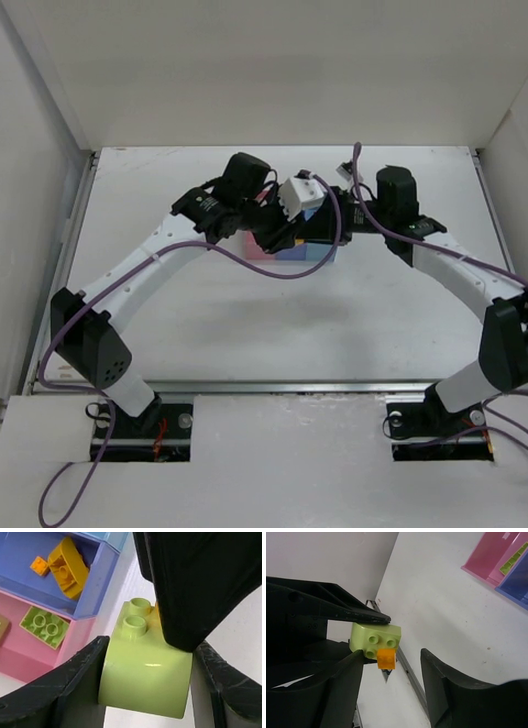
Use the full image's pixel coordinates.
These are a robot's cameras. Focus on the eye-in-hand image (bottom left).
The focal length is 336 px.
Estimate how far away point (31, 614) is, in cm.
35.3
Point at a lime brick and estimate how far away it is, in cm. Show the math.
Pixel: (145, 674)
Opposite edges: (107, 648), (191, 664)
Span in pixels = √((191 - 107)² + (664 - 648)²) = 86 px
Actual span ≈ 3.0 cm
Depth = focal length × actual span / span in pixels = 336 × 3.0 / 86 = 11.7 cm
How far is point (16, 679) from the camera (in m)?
0.306
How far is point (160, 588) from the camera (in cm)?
10.6
